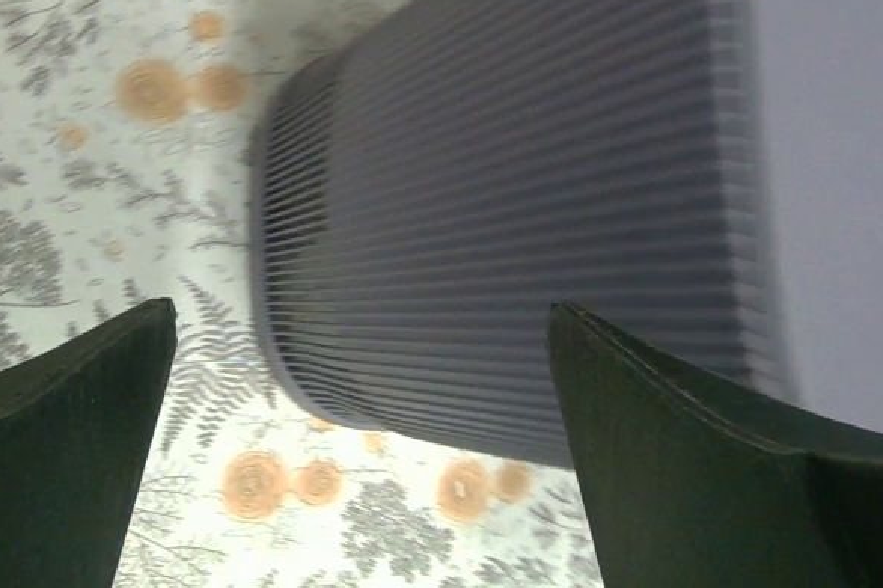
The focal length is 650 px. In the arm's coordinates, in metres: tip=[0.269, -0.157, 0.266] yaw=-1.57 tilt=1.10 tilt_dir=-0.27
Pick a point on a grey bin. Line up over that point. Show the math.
Grey bin: at (663, 128)
Where the gripper would land: (167, 327)
Gap right in the picture ~ 0.063 m
Gap up in the picture ~ 0.044 m
Picture right, in the arm's axes = (cos(yaw), sin(yaw)) = (cos(-1.57), sin(-1.57)) = (0.001, -1.000)
Picture up, in the arm's axes = (-sin(yaw), cos(yaw)) = (1.000, 0.001)
Move = gap right * picture right + gap up * picture up = 0.063 * (0.001, -1.000) + 0.044 * (1.000, 0.001) = (0.044, -0.063) m
Goal = tip + move = (0.269, -0.157) + (0.044, -0.063) = (0.313, -0.220) m
Length of the move = sqrt(0.044**2 + (-0.063)**2) = 0.077 m
Lined up already (within 0.02 m)? 0.077 >= 0.02, so no
